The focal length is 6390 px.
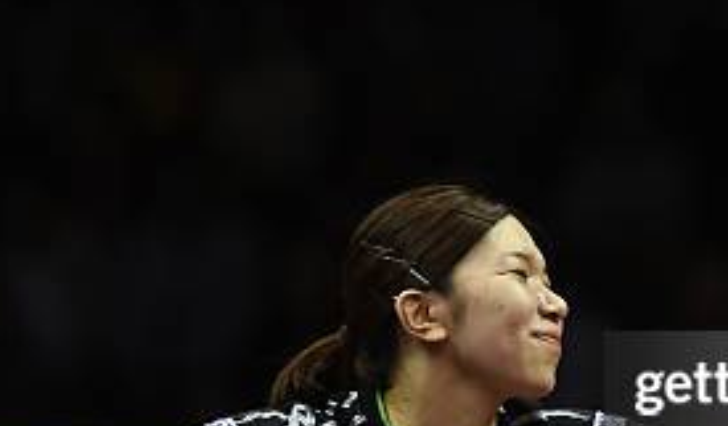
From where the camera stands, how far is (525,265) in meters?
10.8

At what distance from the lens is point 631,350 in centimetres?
1230

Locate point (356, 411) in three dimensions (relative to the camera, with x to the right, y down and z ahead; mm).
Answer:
(-14, 340, 10945)

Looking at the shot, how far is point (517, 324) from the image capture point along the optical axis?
421 inches

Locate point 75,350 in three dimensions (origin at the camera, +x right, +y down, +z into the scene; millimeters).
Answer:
(-931, 444, 20623)

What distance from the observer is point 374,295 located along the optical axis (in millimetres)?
10969

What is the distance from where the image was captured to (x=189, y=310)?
21072 mm

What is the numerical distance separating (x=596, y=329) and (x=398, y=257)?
28.8 ft

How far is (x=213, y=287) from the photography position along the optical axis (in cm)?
2110

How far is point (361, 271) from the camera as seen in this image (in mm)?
10993

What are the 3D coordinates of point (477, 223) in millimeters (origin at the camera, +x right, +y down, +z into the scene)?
(194, 18, 10858)

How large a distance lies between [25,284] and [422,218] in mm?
10265

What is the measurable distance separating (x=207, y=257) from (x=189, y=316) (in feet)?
0.73

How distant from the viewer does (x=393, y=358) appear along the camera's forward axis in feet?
36.2

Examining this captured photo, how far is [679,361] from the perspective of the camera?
1222 centimetres
